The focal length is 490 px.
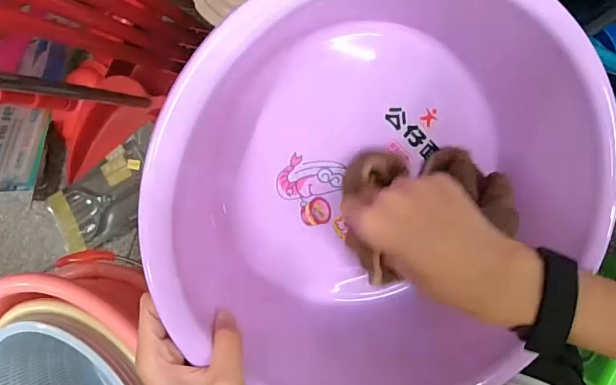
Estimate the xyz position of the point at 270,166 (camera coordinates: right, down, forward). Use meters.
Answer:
(-0.028, -0.020, 0.374)

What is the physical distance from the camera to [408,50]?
0.358 m

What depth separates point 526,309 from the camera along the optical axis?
0.257 m

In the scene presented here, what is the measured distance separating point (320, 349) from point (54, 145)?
76.3 cm

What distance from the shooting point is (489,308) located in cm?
26.8

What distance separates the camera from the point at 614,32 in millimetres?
657

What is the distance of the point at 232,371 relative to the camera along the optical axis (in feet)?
0.892

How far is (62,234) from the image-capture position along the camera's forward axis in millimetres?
832

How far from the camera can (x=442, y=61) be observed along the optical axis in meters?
0.366

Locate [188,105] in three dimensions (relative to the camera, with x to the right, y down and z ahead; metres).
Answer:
(-0.058, -0.043, 0.234)

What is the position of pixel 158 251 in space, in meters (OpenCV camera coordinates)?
(-0.081, 0.032, 0.255)

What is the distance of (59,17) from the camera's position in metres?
0.444

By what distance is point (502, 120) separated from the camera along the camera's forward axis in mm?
382
